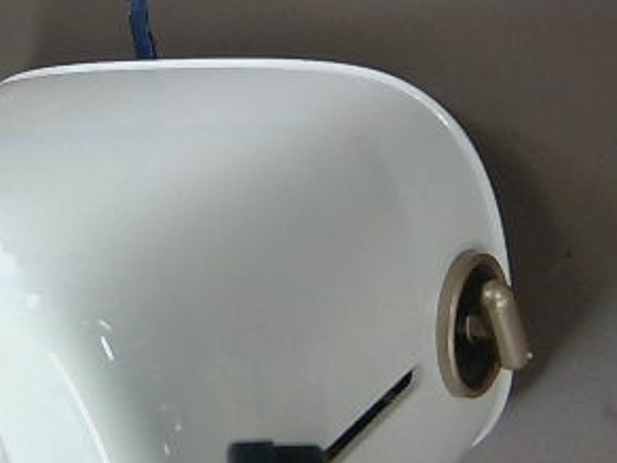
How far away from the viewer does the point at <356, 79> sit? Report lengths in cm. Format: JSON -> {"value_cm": 29.4}
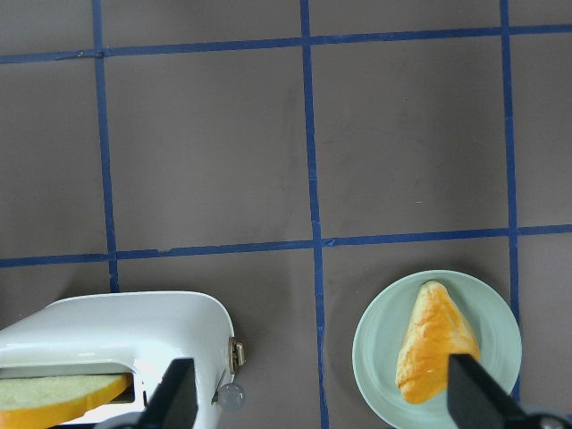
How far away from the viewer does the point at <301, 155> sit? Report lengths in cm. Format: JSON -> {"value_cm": 49.8}
